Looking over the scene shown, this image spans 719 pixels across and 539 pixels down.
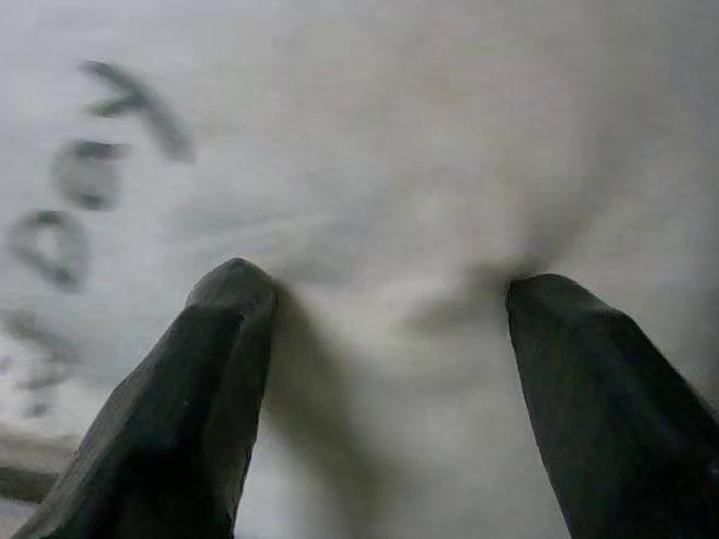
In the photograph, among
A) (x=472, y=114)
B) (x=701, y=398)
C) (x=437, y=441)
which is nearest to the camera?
(x=701, y=398)

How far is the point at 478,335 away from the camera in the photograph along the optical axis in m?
0.101

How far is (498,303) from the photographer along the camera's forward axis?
99 millimetres

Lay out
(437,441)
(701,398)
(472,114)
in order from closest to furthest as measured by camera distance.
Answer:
(701,398) → (472,114) → (437,441)

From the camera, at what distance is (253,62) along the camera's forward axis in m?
0.086

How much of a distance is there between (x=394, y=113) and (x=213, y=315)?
4.5 cm

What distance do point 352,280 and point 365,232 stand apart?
10mm

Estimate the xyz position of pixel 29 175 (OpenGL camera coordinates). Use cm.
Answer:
(-6.9, 2.0, -10.3)

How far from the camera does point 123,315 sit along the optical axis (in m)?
0.108

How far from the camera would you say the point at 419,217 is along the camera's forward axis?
3.60 inches

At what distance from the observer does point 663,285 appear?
0.101 m

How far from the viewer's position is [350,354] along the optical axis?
0.334ft

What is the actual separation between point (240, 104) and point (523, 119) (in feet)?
0.163

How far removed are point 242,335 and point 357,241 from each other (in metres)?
0.031

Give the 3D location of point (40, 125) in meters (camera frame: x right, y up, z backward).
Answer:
(-0.065, 0.029, -0.100)

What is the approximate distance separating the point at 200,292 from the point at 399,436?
53 mm

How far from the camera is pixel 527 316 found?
90mm

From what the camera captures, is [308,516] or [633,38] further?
[308,516]

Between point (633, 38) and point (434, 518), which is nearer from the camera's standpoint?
point (633, 38)

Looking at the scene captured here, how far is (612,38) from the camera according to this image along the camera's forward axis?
0.267 feet

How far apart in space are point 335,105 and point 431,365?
0.178 feet

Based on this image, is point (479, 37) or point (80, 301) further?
point (80, 301)

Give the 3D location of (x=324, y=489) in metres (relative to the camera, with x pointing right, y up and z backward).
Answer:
(-0.008, -0.049, -0.111)
